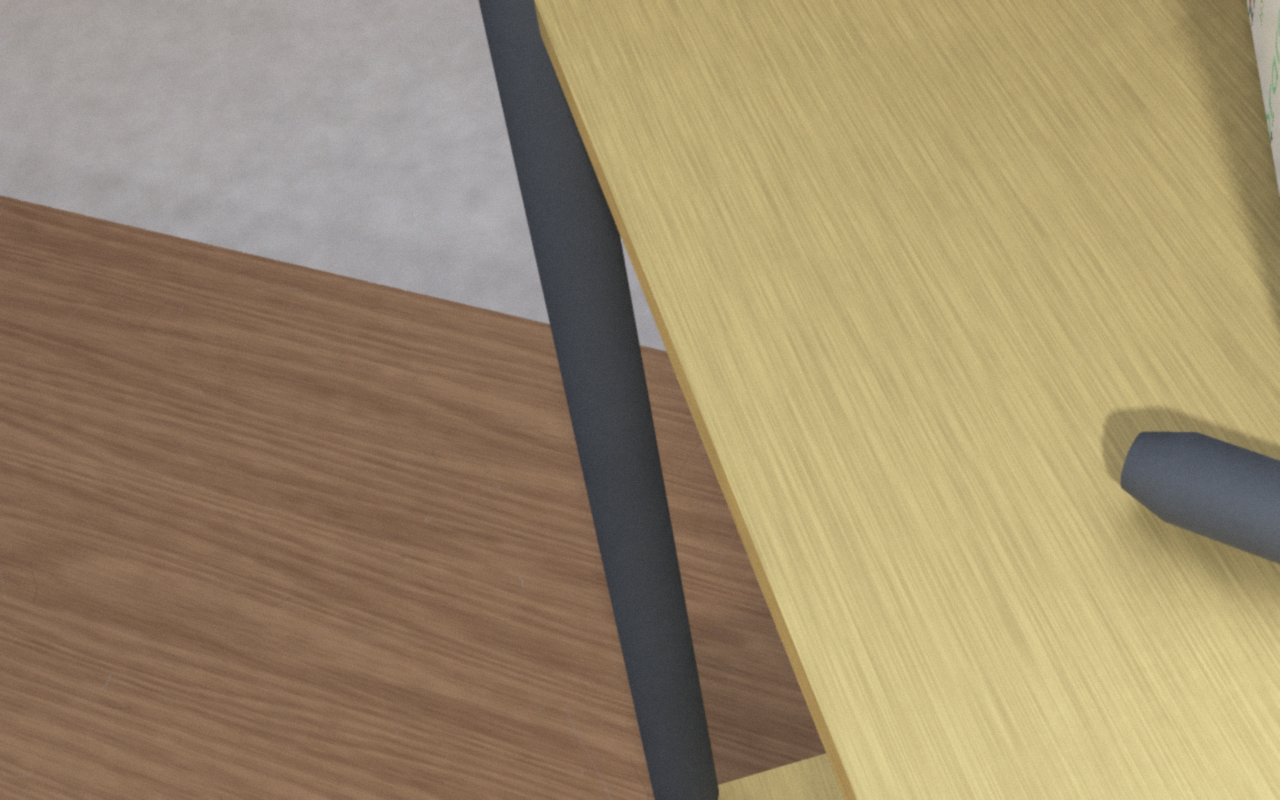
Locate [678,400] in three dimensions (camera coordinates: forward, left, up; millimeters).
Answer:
(1163, -23, 0)

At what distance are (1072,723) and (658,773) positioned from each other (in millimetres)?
341

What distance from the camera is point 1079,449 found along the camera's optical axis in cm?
28.3

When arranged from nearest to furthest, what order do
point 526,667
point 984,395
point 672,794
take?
point 984,395, point 672,794, point 526,667

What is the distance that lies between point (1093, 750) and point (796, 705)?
757 millimetres

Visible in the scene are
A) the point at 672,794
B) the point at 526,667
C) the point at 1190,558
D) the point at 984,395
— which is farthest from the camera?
the point at 526,667

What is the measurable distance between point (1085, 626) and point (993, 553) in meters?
0.02

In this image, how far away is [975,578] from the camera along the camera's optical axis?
0.880 feet

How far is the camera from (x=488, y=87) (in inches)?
104.32

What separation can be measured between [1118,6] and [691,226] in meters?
0.10

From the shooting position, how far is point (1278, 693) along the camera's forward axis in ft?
0.81

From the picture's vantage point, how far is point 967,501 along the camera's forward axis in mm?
278

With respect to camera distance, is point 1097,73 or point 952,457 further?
point 1097,73

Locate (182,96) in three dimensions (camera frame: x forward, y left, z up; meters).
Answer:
(2.731, 0.645, 0.428)

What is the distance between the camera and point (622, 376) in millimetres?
463

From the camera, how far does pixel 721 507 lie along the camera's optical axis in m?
1.10

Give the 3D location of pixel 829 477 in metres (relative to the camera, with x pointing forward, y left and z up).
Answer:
(0.285, -0.028, -0.011)

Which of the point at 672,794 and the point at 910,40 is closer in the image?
the point at 910,40

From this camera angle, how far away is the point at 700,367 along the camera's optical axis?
1.001 ft

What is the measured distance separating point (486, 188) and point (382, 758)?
5.107ft

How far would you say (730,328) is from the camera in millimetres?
311

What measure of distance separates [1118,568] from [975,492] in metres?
0.02

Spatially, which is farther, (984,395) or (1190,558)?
(984,395)
